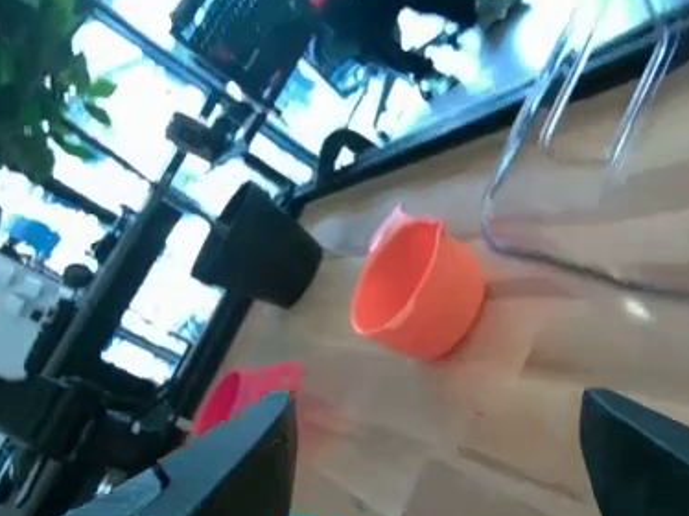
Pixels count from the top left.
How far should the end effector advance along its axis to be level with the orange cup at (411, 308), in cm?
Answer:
20.3 centimetres
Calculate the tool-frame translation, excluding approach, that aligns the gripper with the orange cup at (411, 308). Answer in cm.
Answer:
right 0.2 centimetres and down 5.5 centimetres
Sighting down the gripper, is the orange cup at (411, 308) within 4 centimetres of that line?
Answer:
no
